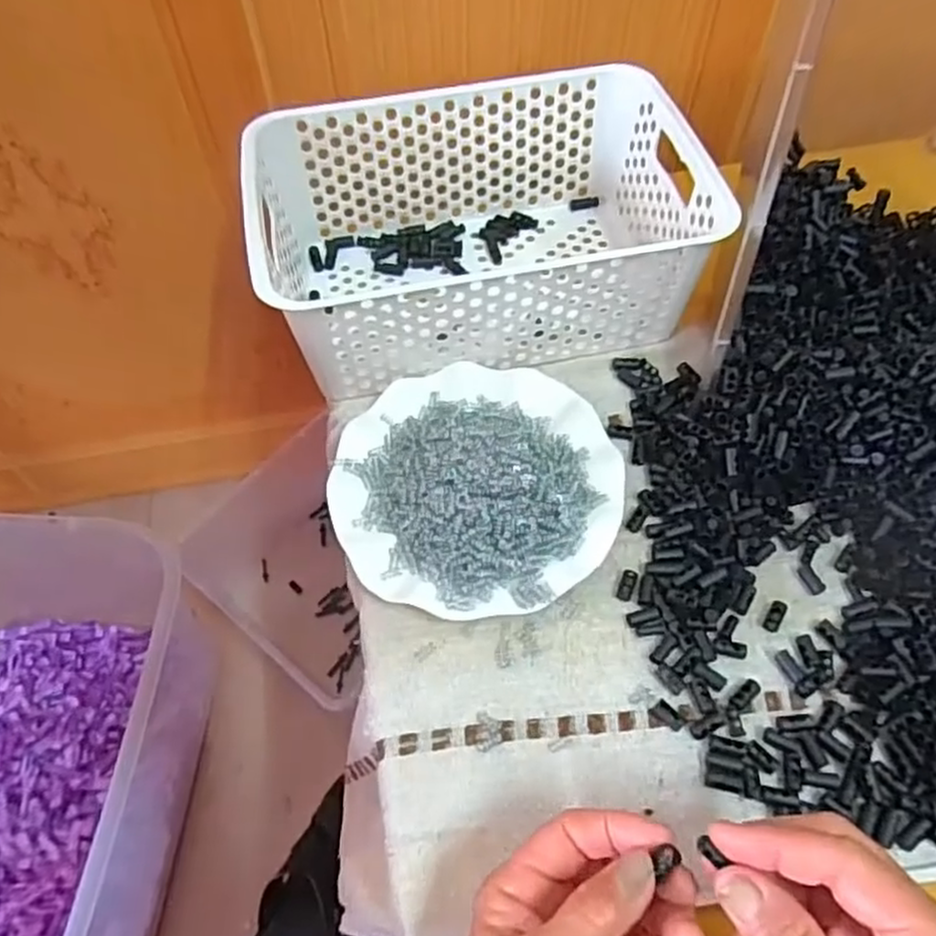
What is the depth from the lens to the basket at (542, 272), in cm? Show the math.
Edges: (248, 273), (729, 187)
Real size parallel to the image plane ≈ 36.1 cm
Size in the image = √((729 − 248)² + (273 − 187)²) = 489 px
Focal length ≈ 730 px
Distance = focal length × real size ÷ size in the image = 730 × 36.1 ÷ 489 = 53.9 cm
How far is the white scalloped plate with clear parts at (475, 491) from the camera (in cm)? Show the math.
Edges: (326, 491), (625, 491)
Real size parallel to the image plane ≈ 18.9 cm
Size in the image = 625 − 326 = 299 px
Distance = focal length × real size ÷ size in the image = 730 × 18.9 ÷ 299 = 46.1 cm
